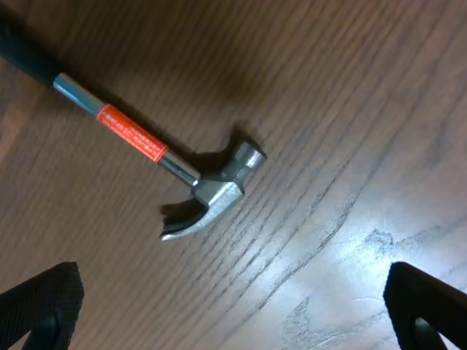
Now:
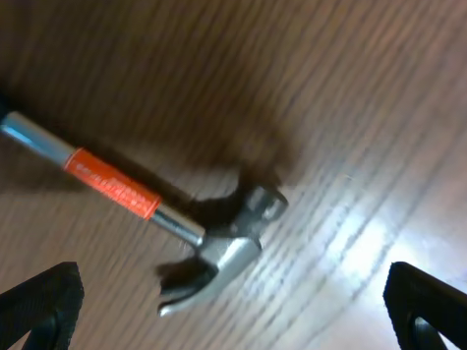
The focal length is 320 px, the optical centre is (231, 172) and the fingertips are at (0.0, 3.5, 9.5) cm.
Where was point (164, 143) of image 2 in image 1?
[174, 104]
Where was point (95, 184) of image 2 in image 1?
[119, 131]
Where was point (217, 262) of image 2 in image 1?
[208, 200]
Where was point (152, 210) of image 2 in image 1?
[160, 155]
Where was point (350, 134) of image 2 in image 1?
[320, 107]
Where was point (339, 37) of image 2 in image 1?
[315, 29]
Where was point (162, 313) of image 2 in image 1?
[163, 238]
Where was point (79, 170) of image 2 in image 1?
[107, 120]
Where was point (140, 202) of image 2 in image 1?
[151, 147]
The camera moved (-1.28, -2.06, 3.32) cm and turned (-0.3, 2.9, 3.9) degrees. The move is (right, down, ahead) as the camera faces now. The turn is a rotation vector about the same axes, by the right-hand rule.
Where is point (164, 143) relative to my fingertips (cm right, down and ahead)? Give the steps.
Match in image 1: (174, 104)
Lens distortion: small
With the camera's turn undone = (174, 104) rotated by (0.3, -2.9, -3.9) degrees = (152, 106)
Shift in y = 106 - 143 = -37 px
Pixels from centre = 106 - 172 = -66 px
Depth = (focal length · move down - pixels from centre · move ahead) / shift = (320 · (-2.06) - (-66) · 3.32) / (-37) = (-659.2 - (-219.12)) / (-37) = -440.08 / (-37) = 11.9 cm
Right of the camera = (x - centre x) · depth / focal length = (164 - 231) · 11.9 / 320 = -2.5 cm
Down from the camera = (y - centre y) · depth / focal length = (143 - 172) · 11.9 / 320 = -1.1 cm
From the fingertips = (right, down, depth) - fingertips = (-2.5, -1.1, 11.9) - (0.0, 3.5, 9.5) = (-2.5, -4.6, 2.4) cm
Between the fingers? no
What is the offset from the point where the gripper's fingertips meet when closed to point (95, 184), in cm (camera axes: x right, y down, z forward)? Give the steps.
Match in image 1: (119, 131)
Lens distortion: small
With the camera's turn undone = (119, 131) rotated by (0.3, -2.9, -3.9) degrees = (98, 137)
Shift in y = 137 - 184 = -47 px
Pixels from centre = 137 - 172 = -35 px
Depth = (focal length · move down - pixels from centre · move ahead) / shift = (320 · (-2.06) - (-35) · 3.32) / (-47) = (-659.2 - (-116.2)) / (-47) = -543 / (-47) = 11.6 cm
Right of the camera = (x - centre x) · depth / focal length = (95 - 231) · 11.6 / 320 = -4.9 cm
Down from the camera = (y - centre y) · depth / focal length = (184 - 172) · 11.6 / 320 = 0.4 cm
From the fingertips = (right, down, depth) - fingertips = (-4.9, 0.4, 11.6) - (0.0, 3.5, 9.5) = (-4.9, -3.1, 2.1) cm
Between the fingers? no
